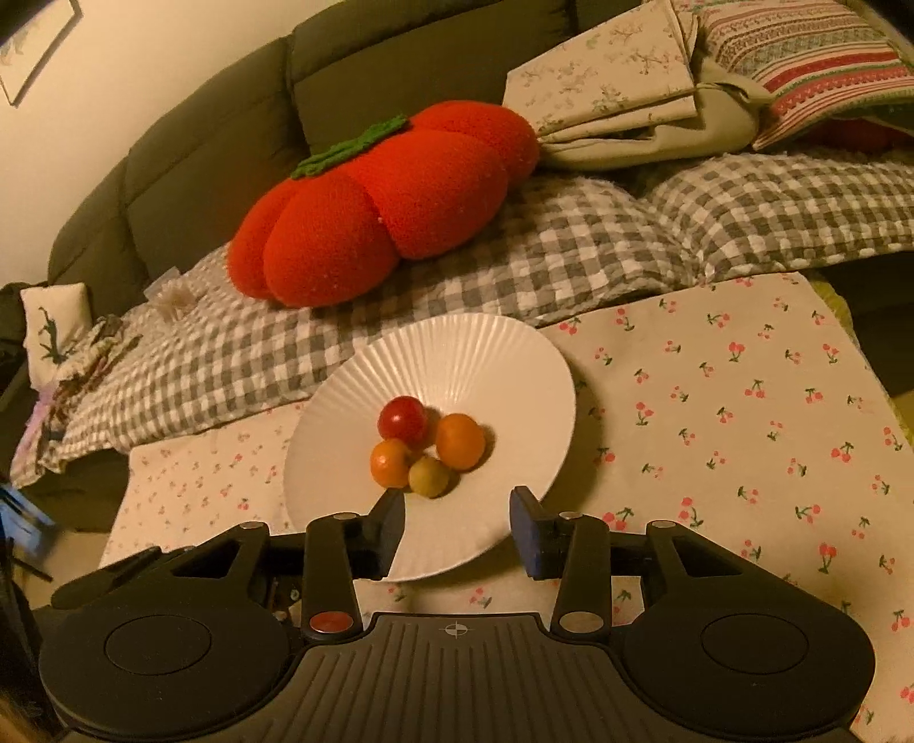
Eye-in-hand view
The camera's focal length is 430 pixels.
(1) Calculate the distance from the yellow-green fruit at <429, 478> to the red tomato at <401, 419>. In centimeters, please. No need to be exact.
Solution: 5 cm
(2) Check whether the yellow-green fruit measures more than 1 cm from side to side. Return a boolean.
Solution: true
(3) 7 cm: is the orange at <458, 437> wider than that? Return a boolean.
Solution: false
(4) Report the depth value at the orange at <458, 437>. In centimeters, please. No need to be exact.
Solution: 27 cm
(5) which one is more distant the white ribbed plate or the yellow-green fruit
Solution: the white ribbed plate
